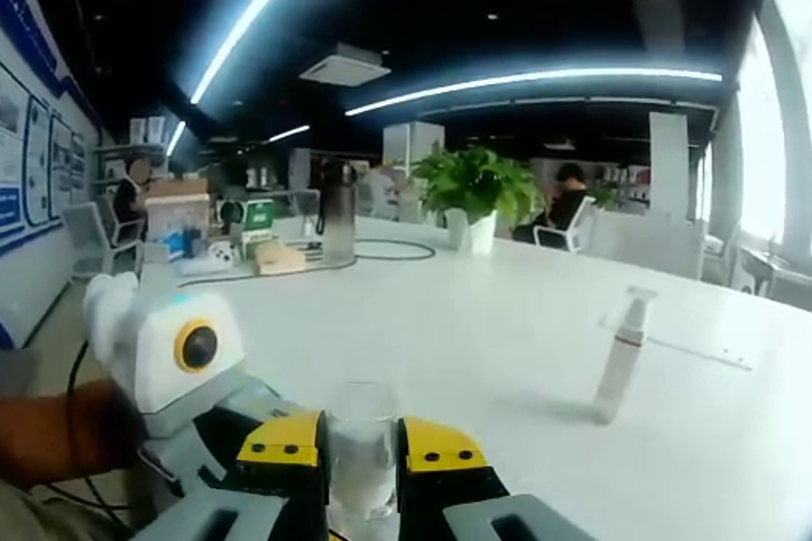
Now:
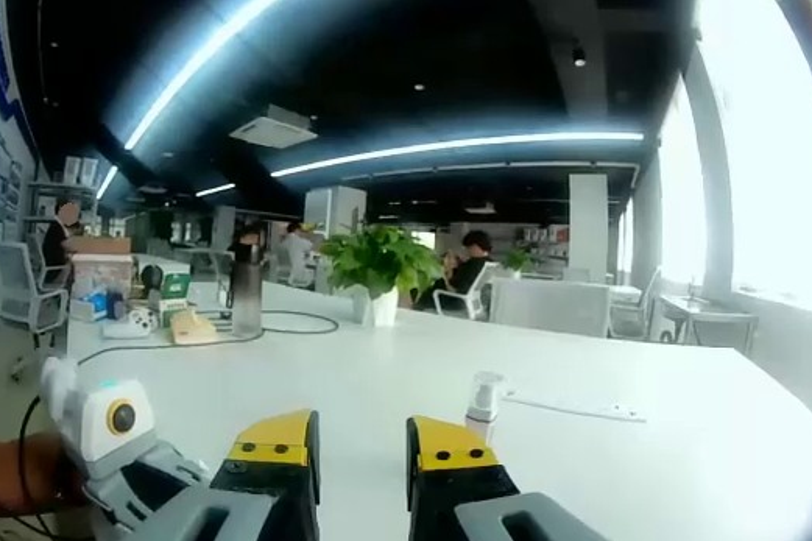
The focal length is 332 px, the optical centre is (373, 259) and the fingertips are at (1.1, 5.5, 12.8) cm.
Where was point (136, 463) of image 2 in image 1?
[215, 411]
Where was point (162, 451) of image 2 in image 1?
[253, 392]
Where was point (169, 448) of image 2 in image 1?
[261, 387]
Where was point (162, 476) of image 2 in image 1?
[250, 425]
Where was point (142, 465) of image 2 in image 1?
[223, 412]
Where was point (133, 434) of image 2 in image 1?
[213, 370]
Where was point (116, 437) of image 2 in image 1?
[187, 376]
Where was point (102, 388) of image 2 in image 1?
[167, 306]
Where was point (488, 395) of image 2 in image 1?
[641, 312]
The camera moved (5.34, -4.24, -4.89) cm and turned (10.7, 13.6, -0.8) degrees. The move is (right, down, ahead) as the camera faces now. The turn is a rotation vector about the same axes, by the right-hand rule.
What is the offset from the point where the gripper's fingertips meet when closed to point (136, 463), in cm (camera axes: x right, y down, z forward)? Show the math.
Match in image 1: (215, 411)
Lens distortion: too large to triangulate
Depth ≈ 15.9 cm
Right of the camera ≈ -17.3 cm
Down from the camera ≈ 14.9 cm
Offset = (right, down, depth) - fingertips = (-17.3, 14.9, 15.9) - (1.1, 5.5, 12.8) = (-18.4, 9.4, 3.1) cm
Would closing now pinch that exact spot? no
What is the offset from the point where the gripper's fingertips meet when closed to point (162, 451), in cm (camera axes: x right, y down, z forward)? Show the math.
Match in image 1: (253, 392)
Lens distortion: too large to triangulate
Depth ≈ 18.7 cm
Right of the camera ≈ -16.5 cm
Down from the camera ≈ 15.0 cm
Offset = (right, down, depth) - fingertips = (-16.5, 15.0, 18.7) - (1.1, 5.5, 12.8) = (-17.6, 9.5, 5.9) cm
Would closing now pinch that exact spot? no
